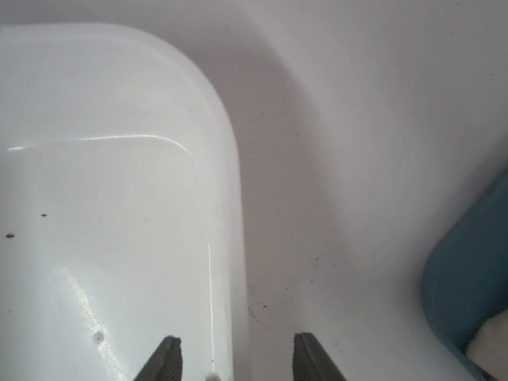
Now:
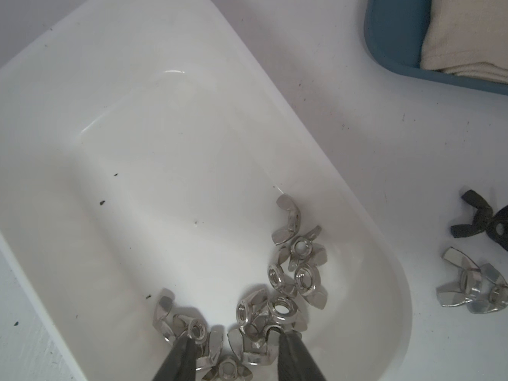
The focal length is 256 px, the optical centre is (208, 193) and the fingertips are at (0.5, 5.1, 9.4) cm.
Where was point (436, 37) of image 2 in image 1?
out of view
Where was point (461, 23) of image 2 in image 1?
out of view
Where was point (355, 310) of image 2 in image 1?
out of view
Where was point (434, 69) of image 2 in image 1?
[482, 368]
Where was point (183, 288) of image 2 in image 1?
out of view
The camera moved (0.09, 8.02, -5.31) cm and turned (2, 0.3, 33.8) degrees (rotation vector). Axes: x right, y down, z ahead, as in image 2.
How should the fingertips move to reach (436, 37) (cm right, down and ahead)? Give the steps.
In image 1: out of view, so can't triangulate
Depth by eye ≈ 18.0 cm
Right of the camera ≈ 16.0 cm
Down from the camera ≈ -10.3 cm
Offset = (right, down, depth) - fingertips = (16.0, -10.3, 18.0) - (0.5, 5.1, 9.4) = (15.5, -15.4, 8.6) cm
If I closed now, would that point be between the fingertips? no
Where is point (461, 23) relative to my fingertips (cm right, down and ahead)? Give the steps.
In image 1: out of view, so can't triangulate
Depth by eye ≈ 17.6 cm
Right of the camera ≈ 17.4 cm
Down from the camera ≈ -11.0 cm
Offset = (right, down, depth) - fingertips = (17.4, -11.0, 17.6) - (0.5, 5.1, 9.4) = (16.9, -16.1, 8.2) cm
If I closed now, would that point be between the fingertips? no
